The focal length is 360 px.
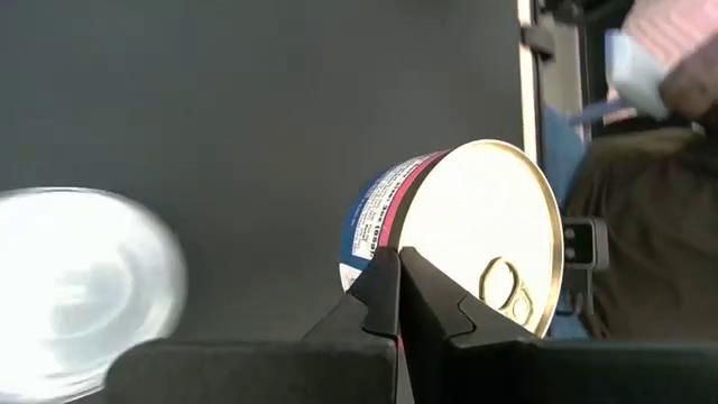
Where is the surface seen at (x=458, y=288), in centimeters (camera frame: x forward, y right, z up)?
(7.6, 2.0, -1.8)

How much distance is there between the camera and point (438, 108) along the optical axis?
0.31 meters

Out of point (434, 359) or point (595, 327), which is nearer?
point (434, 359)

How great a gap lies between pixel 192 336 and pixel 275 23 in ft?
0.65

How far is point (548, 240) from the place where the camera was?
0.480ft

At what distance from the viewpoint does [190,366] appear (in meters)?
0.04

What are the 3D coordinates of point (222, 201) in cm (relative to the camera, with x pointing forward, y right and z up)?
(20.9, -8.0, 0.2)

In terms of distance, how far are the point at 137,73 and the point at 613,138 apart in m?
0.93

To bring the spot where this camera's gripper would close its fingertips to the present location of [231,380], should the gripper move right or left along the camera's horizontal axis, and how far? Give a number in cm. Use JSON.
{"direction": "left", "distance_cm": 2.3}

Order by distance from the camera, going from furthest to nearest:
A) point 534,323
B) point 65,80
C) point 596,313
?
point 596,313 → point 65,80 → point 534,323

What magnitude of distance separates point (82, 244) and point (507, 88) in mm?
361

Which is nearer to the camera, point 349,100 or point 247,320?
point 247,320

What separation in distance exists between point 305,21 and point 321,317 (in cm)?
19.9

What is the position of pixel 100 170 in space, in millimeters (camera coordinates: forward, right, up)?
(180, -130, 18)

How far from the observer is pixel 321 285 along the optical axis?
235 millimetres

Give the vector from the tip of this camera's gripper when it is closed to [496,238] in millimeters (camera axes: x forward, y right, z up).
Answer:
(24, 39, 7)

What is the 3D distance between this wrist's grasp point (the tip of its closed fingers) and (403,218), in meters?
0.02

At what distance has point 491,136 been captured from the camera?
0.34 metres

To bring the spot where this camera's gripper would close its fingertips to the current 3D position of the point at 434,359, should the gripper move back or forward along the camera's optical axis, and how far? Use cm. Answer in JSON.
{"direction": "back", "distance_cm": 4.4}

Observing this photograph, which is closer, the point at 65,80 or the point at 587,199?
the point at 65,80

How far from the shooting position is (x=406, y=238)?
0.11m

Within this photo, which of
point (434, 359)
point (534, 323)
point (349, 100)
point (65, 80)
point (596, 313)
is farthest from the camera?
point (596, 313)

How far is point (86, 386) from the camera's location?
0.14 m

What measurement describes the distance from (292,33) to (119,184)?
0.14m

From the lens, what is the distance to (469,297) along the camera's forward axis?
0.237 ft

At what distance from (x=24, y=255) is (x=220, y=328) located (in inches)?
3.72

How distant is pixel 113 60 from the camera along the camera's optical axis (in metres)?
0.19
